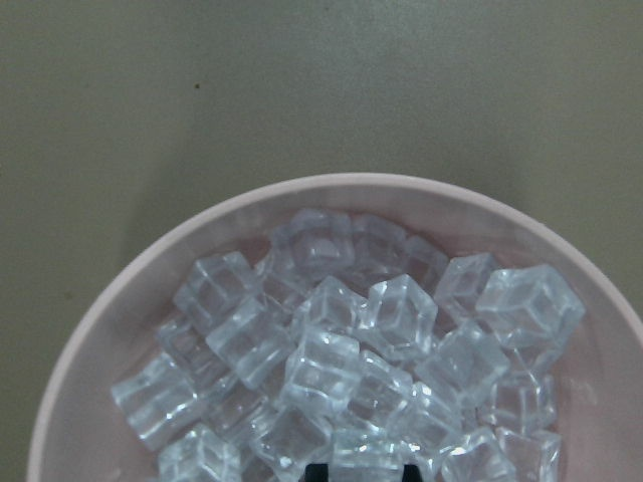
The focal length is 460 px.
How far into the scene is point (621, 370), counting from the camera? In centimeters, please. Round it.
15
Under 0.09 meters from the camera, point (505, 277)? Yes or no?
no
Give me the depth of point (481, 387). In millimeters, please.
175
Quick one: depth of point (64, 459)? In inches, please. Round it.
6
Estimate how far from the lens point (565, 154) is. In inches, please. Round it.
9
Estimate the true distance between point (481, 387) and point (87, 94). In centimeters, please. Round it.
23
